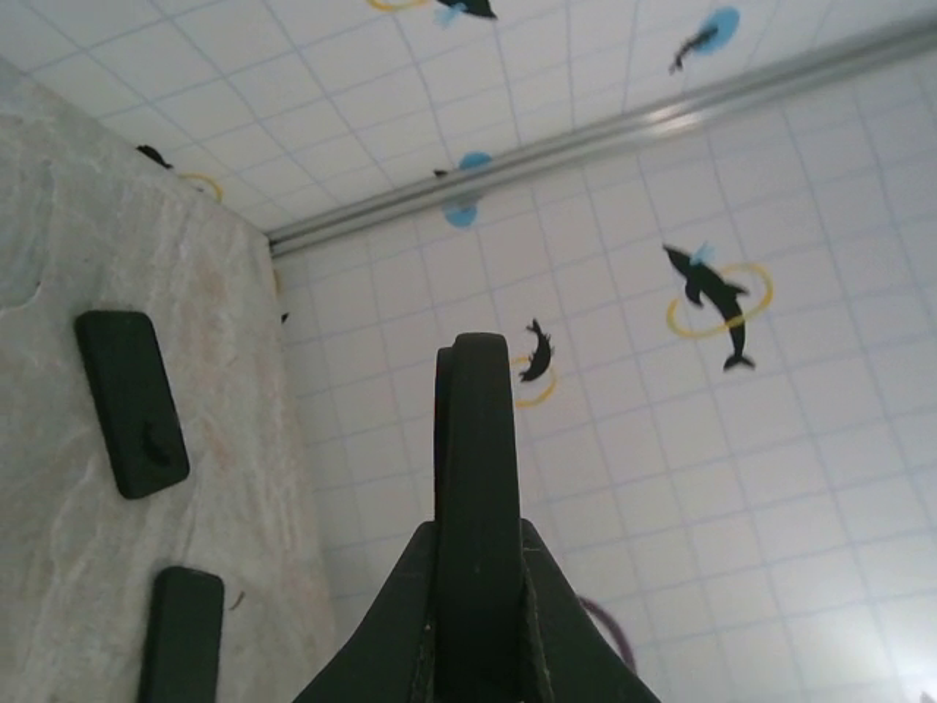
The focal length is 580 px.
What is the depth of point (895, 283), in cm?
69.5
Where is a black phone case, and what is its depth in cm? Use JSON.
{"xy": [119, 344], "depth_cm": 45.4}
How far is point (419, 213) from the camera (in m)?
0.818
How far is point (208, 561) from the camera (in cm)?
50.4
